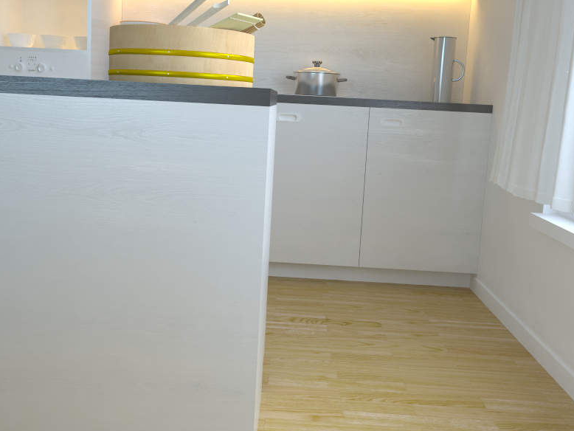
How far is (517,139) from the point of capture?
241 centimetres

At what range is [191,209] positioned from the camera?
1486mm

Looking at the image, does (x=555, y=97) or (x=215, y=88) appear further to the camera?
(x=555, y=97)

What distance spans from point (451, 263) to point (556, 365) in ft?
3.47

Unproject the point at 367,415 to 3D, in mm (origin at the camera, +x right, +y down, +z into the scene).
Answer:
(242, 598, 2003)

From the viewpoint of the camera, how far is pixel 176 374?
1556mm

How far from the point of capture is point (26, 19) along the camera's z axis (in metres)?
3.72

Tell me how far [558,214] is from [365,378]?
99 cm

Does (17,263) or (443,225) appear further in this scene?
(443,225)

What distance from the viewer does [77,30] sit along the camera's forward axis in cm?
373

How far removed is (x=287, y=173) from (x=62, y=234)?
73.6 inches

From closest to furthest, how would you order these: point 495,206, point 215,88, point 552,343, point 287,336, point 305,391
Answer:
point 215,88 < point 305,391 < point 552,343 < point 287,336 < point 495,206

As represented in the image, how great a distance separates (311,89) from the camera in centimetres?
350

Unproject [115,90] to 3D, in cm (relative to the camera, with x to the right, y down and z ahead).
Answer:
(-38, -28, 144)

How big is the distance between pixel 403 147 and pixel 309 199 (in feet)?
1.76

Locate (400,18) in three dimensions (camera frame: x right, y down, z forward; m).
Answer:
(0.65, -1.13, 3.70)

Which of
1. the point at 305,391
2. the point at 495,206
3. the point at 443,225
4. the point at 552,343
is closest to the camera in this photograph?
the point at 305,391

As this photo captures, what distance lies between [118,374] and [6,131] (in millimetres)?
622

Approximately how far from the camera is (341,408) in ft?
6.67

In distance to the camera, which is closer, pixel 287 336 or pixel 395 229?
pixel 287 336

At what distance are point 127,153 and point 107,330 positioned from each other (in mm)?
421

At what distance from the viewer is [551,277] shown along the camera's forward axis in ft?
7.97

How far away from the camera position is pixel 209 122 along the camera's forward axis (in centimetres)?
145
